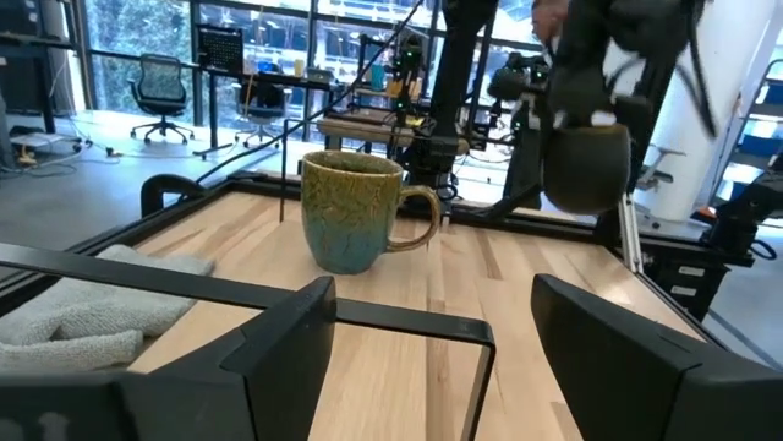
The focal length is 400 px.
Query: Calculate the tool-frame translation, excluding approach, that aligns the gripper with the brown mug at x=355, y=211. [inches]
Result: left 2.0, down 2.6
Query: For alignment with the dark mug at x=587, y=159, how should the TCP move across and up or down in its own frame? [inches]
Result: right 8.8, down 1.4
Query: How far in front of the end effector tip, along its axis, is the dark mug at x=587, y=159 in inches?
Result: 15.0
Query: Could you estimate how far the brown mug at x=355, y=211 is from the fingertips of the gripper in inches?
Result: 11.2
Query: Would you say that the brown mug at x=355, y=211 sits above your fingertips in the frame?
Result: yes
